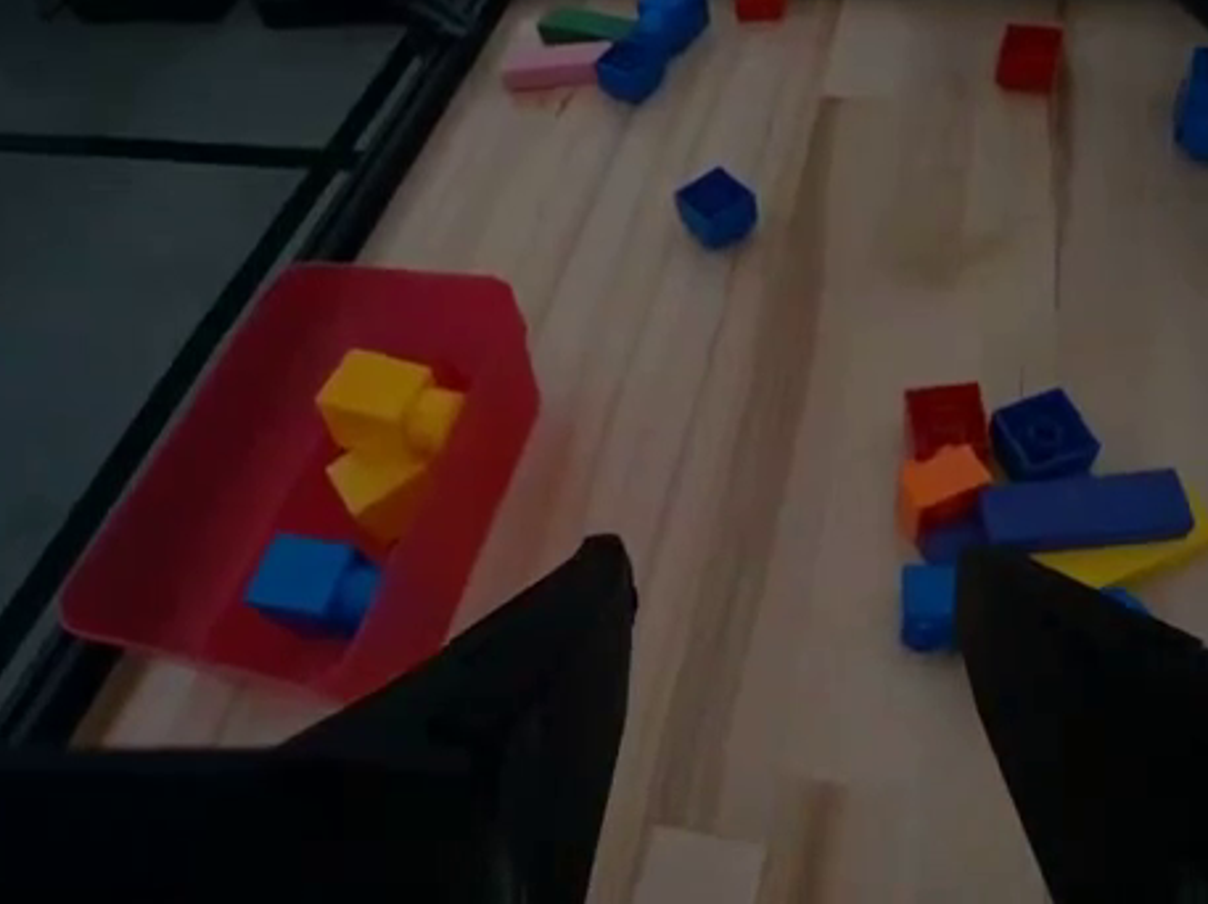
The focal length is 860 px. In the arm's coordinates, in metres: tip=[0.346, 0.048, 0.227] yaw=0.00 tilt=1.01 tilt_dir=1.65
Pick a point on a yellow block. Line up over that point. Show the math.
Yellow block: pixel (1103, 564)
Spot straight below the gripper: (843, 903)
Offset right in the image ≈ 0.108 m
Offset up in the image ≈ 0.111 m
Image right, in the arm's axes = (cos(yaw), sin(yaw)) = (cos(0.00), sin(0.00)) = (1.000, 0.000)
Image up, in the arm's axes = (-sin(yaw), cos(yaw)) = (0.000, 1.000)
Move = offset right · image right + offset up · image up = 0.108 · (1.000, 0.000) + 0.111 · (0.000, 1.000) = (0.108, 0.111) m
Goal = tip + move = (0.346, 0.048) + (0.108, 0.111) = (0.454, 0.159) m
Distance to move = √(0.108² + 0.111²) = 0.155 m
Already lined up (within 0.02 m)? 0.155 ≥ 0.02, so no
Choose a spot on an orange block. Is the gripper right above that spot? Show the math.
Orange block: pixel (944, 479)
Spot straight below the gripper: (843, 903)
Offset right in the image ≈ 0.051 m
Offset up in the image ≈ 0.142 m
Image right, in the arm's axes = (cos(yaw), sin(yaw)) = (cos(0.00), sin(0.00)) = (1.000, 0.000)
Image up, in the arm's axes = (-sin(yaw), cos(yaw)) = (0.000, 1.000)
Move = offset right · image right + offset up · image up = 0.051 · (1.000, 0.000) + 0.142 · (0.000, 1.000) = (0.051, 0.142) m
Goal = tip + move = (0.346, 0.048) + (0.051, 0.142) = (0.397, 0.190) m
Distance to move = √(0.051² + 0.142²) = 0.151 m
Lined up (within 0.02 m)? 0.151 ≥ 0.02, so no
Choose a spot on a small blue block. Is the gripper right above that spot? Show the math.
Small blue block: pixel (1114, 508)
Spot straight below the gripper: (843, 903)
Offset right in the image ≈ 0.113 m
Offset up in the image ≈ 0.127 m
Image right, in the arm's axes = (cos(yaw), sin(yaw)) = (cos(0.00), sin(0.00)) = (1.000, 0.000)
Image up, in the arm's axes = (-sin(yaw), cos(yaw)) = (0.000, 1.000)
Move = offset right · image right + offset up · image up = 0.113 · (1.000, 0.000) + 0.127 · (0.000, 1.000) = (0.113, 0.127) m
Goal = tip + move = (0.346, 0.048) + (0.113, 0.127) = (0.459, 0.175) m
Distance to move = √(0.113² + 0.127²) = 0.170 m
Lined up (within 0.02 m)? 0.170 ≥ 0.02, so no
